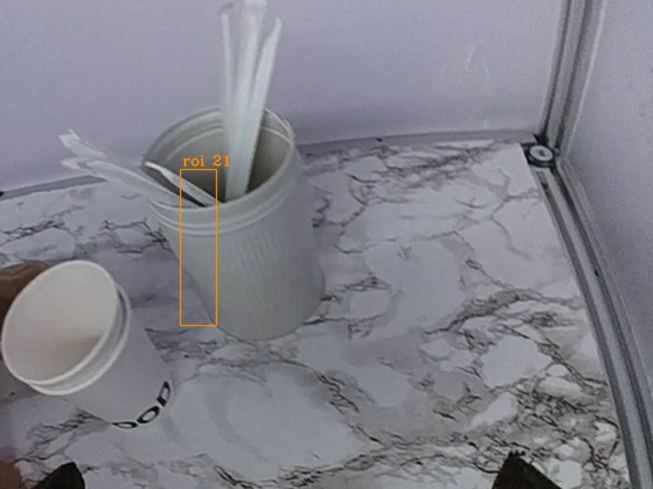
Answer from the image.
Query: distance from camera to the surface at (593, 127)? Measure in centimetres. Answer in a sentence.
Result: The distance between the lens and the surface at (593, 127) is 44.4cm.
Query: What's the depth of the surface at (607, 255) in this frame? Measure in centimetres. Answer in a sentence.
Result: The surface at (607, 255) appears at a camera distance of 43.5cm.
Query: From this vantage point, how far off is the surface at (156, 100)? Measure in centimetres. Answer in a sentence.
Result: Looking through the camera, the surface at (156, 100) is about 49.1cm away.
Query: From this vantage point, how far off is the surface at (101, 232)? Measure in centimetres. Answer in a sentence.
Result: The depth of the surface at (101, 232) is 47.5cm.
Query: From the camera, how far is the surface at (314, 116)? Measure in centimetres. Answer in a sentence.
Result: Along the camera's viewing axis, the surface at (314, 116) is 51.8cm out.
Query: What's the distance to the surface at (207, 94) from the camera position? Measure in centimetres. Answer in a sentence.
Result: In camera coordinates, the surface at (207, 94) has a depth of 49.0cm.
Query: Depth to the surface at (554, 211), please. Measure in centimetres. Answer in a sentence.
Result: Along the camera's viewing axis, the surface at (554, 211) is 45.3cm out.
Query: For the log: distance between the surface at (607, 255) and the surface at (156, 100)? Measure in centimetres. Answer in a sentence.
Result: The vector from the surface at (607, 255) to the surface at (156, 100) has a length of 51.9cm.
